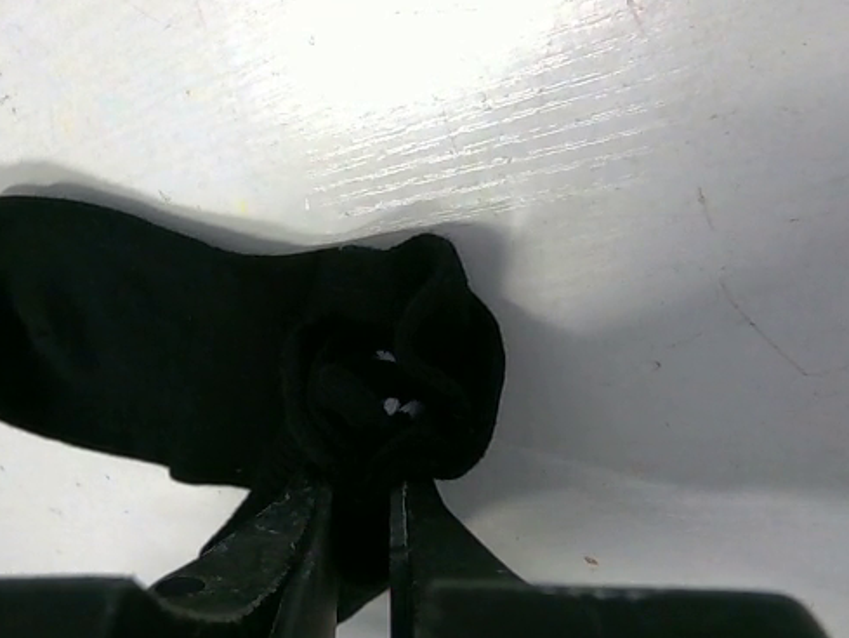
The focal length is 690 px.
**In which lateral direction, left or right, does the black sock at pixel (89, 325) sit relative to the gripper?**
Easy: left.

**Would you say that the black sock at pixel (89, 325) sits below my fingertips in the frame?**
No.

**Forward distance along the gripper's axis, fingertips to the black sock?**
5.2 centimeters along the approach axis.

